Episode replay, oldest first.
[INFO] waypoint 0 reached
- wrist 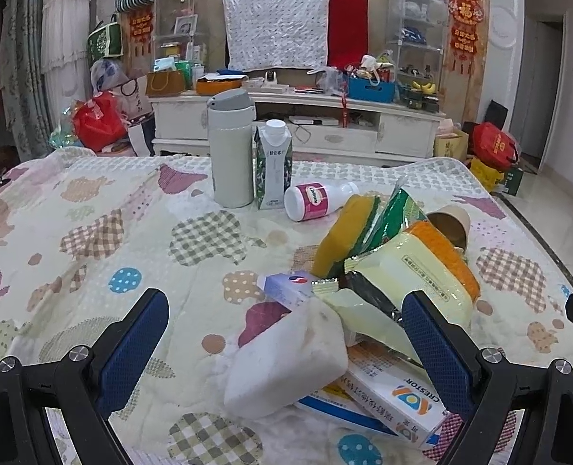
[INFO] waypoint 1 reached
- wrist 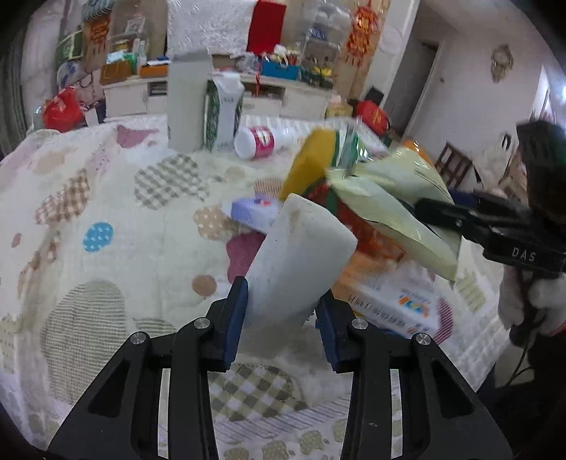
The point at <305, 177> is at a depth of 18.8 cm.
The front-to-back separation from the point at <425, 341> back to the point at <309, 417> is 4.8 cm.
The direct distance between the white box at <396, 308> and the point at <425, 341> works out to 7.3 cm.
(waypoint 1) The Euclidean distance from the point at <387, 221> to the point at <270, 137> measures 25.0 cm.
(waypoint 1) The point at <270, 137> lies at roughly 32.1 cm from the camera.
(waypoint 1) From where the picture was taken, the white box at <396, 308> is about 13.1 cm away.
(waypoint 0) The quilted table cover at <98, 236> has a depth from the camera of 33.2 cm.
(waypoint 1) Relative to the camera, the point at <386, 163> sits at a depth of 14.6 cm.
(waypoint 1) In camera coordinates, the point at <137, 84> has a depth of 109.9 cm.
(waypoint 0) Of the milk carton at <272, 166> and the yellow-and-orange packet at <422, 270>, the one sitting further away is the milk carton.
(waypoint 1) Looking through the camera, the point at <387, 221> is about 13.3 cm away.
